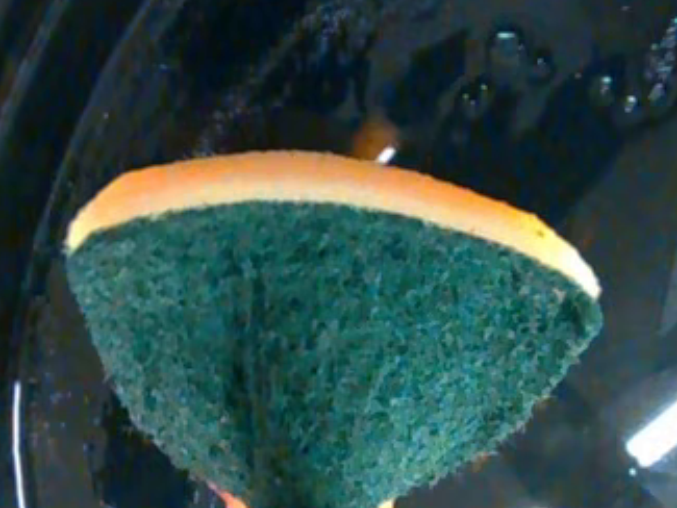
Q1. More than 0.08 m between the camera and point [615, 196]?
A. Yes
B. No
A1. A.

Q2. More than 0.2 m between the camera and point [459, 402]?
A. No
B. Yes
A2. A.

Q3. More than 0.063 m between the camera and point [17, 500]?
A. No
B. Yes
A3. B.

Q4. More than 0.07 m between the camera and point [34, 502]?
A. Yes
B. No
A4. A.

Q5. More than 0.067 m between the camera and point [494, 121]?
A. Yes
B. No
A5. A.

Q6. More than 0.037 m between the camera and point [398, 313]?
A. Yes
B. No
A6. A.

